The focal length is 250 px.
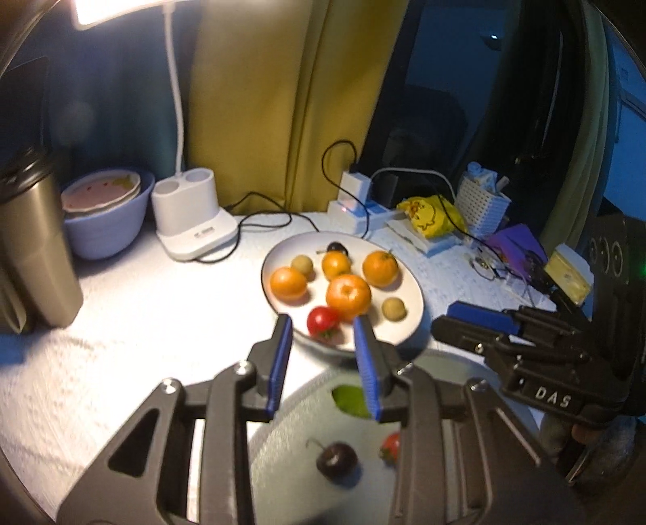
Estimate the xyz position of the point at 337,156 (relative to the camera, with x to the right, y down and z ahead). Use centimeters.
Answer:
(2.6, -16.4, 36.4)

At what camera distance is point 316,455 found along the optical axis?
13.7 cm

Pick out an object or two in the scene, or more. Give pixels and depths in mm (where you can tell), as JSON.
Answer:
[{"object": "white desk lamp", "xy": [189, 218], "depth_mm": 284}, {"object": "white basket", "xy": [482, 206], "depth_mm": 426}, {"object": "steel tumbler", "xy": [36, 250]}, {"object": "lilac bowl", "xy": [104, 225]}, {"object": "yellow bag", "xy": [432, 214], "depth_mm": 380}, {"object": "white plate", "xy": [403, 335], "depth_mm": 219}]

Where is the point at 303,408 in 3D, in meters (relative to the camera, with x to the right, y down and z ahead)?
(-0.013, 0.114, 0.167)

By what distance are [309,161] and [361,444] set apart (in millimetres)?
364

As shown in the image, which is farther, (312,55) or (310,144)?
(310,144)

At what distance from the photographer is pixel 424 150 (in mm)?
519

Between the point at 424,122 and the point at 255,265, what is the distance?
0.483 metres

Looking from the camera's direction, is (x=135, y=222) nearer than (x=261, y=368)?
No

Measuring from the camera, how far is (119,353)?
5.99 inches

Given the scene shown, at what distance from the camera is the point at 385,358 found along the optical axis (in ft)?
0.279

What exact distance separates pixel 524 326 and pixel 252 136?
363 mm

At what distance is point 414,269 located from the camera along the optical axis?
13.60 inches

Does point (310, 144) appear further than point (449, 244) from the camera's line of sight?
No

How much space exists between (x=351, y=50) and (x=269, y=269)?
0.997 ft

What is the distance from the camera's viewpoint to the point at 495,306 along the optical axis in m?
0.311

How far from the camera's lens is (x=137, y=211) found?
8.78 inches

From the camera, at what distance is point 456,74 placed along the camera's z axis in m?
0.404
